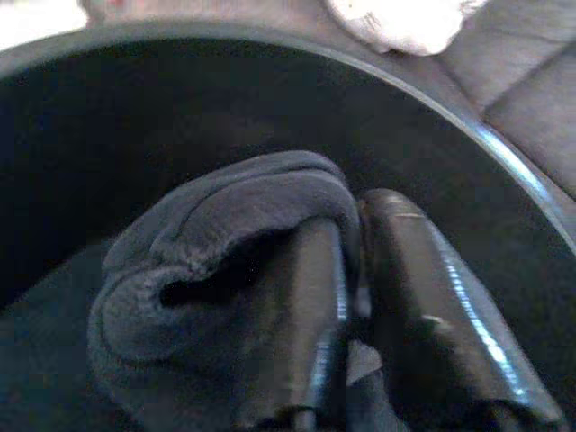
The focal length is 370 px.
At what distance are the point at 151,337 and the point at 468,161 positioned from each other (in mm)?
161

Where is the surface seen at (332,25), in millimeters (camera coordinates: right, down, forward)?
(74, -327, 628)

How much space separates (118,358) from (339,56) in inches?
5.78

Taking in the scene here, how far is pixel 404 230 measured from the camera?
0.234 feet

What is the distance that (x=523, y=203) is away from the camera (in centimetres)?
16.7

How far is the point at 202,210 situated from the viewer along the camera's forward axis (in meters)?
0.080

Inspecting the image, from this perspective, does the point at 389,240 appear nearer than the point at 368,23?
Yes

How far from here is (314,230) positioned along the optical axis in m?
0.072

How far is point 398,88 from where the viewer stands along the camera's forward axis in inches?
6.69

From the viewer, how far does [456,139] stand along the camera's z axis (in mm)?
174

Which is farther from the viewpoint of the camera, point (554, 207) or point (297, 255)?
point (554, 207)

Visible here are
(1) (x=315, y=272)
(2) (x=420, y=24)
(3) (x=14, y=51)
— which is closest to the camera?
(1) (x=315, y=272)

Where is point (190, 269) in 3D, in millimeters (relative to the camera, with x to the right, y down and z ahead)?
(-20, 11, 73)

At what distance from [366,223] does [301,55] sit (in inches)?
4.26

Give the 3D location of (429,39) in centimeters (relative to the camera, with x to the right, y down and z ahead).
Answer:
(22.5, -28.1, 58.1)

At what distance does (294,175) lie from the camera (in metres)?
0.074

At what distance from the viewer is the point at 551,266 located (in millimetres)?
160

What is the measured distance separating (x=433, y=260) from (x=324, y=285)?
0.020 metres

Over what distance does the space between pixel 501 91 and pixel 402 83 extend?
2.301 feet

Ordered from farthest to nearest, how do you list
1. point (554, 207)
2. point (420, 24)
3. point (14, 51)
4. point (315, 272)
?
point (420, 24) > point (554, 207) > point (14, 51) > point (315, 272)

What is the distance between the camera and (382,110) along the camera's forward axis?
0.178 metres

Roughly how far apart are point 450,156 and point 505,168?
0.081ft

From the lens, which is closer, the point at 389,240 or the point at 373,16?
the point at 389,240
